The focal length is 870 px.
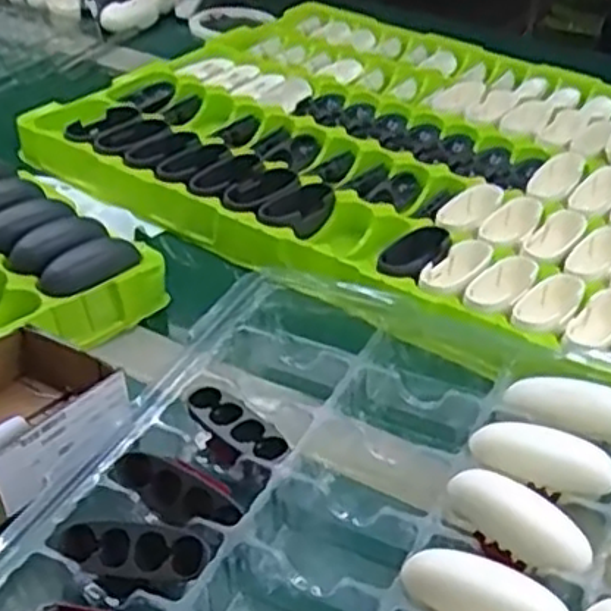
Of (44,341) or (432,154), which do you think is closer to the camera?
(44,341)

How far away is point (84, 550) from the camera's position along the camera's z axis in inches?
13.80

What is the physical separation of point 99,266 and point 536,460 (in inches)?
10.60

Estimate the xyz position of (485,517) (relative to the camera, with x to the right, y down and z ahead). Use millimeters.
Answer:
(79, 92, 368)

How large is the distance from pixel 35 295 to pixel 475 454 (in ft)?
0.854

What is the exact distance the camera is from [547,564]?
0.349m

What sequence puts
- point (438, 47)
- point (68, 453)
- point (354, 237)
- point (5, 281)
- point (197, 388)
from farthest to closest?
1. point (438, 47)
2. point (354, 237)
3. point (5, 281)
4. point (197, 388)
5. point (68, 453)

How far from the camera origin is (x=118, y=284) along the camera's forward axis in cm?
50.7

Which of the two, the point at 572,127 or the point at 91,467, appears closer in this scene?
the point at 91,467

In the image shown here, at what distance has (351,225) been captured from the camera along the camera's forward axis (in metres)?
0.617

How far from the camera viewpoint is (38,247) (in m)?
0.514

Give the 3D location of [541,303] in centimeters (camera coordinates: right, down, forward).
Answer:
(14.6, 0.0, 54.3)

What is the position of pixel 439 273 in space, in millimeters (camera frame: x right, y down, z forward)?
(86, -19, 564)

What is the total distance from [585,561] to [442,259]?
259mm

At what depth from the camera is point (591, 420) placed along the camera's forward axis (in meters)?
0.414

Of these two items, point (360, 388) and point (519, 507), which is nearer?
point (519, 507)

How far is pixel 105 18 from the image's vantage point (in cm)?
91.0

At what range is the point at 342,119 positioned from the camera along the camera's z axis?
741 millimetres

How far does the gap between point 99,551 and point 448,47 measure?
0.670 meters

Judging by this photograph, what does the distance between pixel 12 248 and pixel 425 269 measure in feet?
0.815

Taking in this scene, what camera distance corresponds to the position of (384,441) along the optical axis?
45.2cm

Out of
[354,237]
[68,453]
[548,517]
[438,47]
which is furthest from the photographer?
[438,47]

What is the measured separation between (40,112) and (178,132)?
0.352 ft
